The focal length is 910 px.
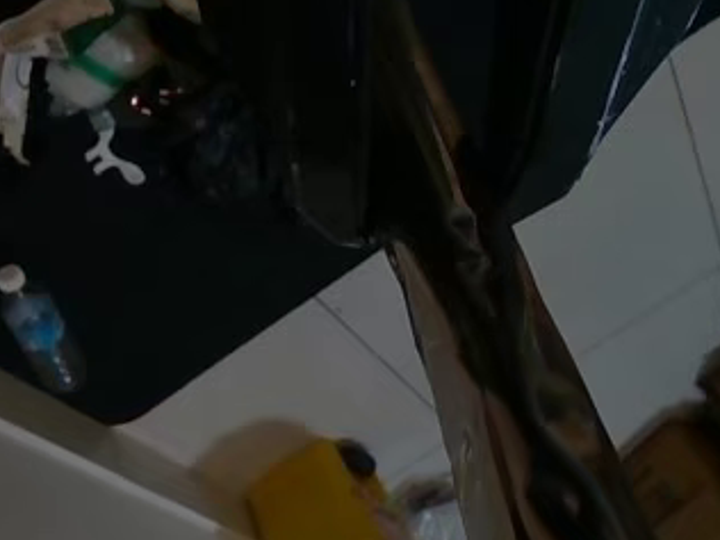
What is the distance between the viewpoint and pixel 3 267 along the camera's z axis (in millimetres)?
856

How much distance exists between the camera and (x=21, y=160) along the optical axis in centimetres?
78.9

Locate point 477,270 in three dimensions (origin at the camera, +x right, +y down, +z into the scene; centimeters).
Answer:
(1.1, 0.0, 8.2)

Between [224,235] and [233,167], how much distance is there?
0.157 metres

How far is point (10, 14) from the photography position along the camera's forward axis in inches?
27.91

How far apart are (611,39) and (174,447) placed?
115.0 centimetres

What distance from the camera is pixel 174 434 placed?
114.9 cm

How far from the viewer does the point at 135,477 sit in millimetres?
1040

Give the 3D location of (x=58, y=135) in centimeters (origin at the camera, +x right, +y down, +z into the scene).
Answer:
(-26.9, -11.9, 80.2)

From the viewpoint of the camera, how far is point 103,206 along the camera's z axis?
867 mm

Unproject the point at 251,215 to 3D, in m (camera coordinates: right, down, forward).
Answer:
(-0.114, -0.056, 0.943)

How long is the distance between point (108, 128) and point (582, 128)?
0.781m

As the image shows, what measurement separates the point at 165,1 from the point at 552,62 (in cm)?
72.2

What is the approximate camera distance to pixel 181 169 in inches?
31.35

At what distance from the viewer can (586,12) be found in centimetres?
7.1

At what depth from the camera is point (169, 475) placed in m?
1.123
